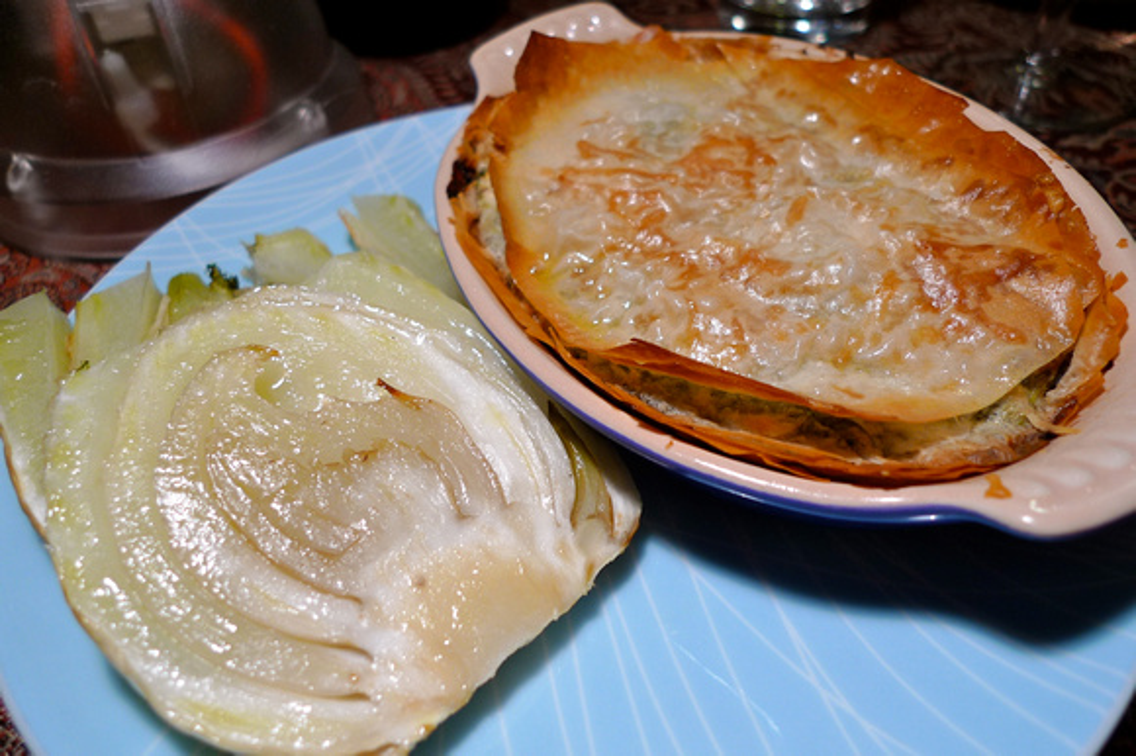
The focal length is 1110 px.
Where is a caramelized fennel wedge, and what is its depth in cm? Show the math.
Position in the image: (322, 514)
Endpoints: (51, 514), (633, 514)
Apparent size = 633 - 51 = 582 px
Real size ~ 10.9 cm
Distance from the camera = focal length * real size / apparent size = 1110 * 10.9 / 582 = 20.8 cm
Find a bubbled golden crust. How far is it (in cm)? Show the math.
Position in the image: (786, 253)
Endpoints: (463, 147), (1109, 359)
Apparent size = sqrt((1109 - 463)**2 + (359 - 147)**2) = 680 px
Real size ~ 14.0 cm
Distance from the camera = focal length * real size / apparent size = 1110 * 14.0 / 680 = 22.9 cm
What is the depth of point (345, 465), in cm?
21.2
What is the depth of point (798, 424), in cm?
20.8
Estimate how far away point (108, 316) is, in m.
0.257
